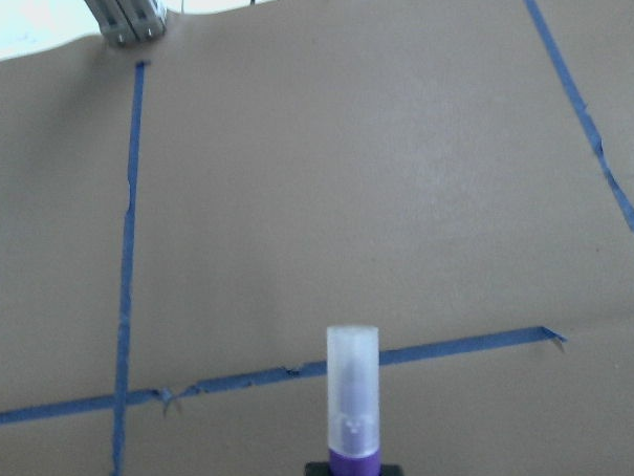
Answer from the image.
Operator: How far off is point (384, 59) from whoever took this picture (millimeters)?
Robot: 521 mm.
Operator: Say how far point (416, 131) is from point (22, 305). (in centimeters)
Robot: 42.3 cm.
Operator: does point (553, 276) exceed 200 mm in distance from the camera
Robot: Yes.
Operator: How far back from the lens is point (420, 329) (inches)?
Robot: 15.4 in.
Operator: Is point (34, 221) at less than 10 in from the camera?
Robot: No.
